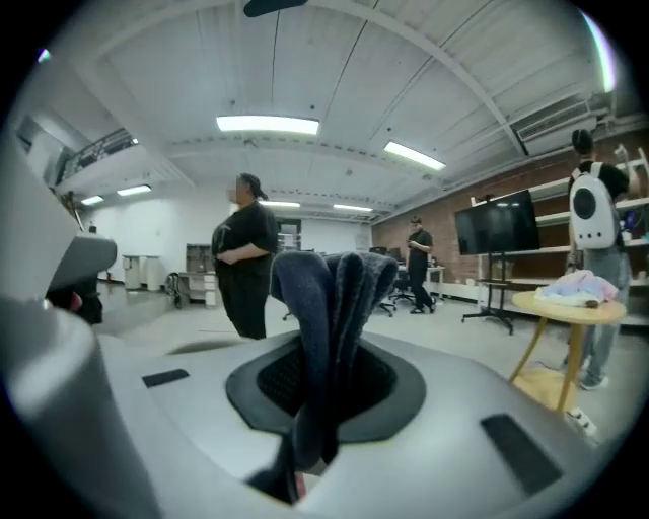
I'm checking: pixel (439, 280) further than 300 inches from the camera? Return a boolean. false
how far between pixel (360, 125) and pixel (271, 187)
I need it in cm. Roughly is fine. 291 centimeters
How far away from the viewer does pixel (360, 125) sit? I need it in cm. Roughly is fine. 190 centimeters
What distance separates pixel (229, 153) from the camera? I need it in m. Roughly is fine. 2.33 meters
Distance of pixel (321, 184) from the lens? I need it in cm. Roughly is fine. 393 centimeters
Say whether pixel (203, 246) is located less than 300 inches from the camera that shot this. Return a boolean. true
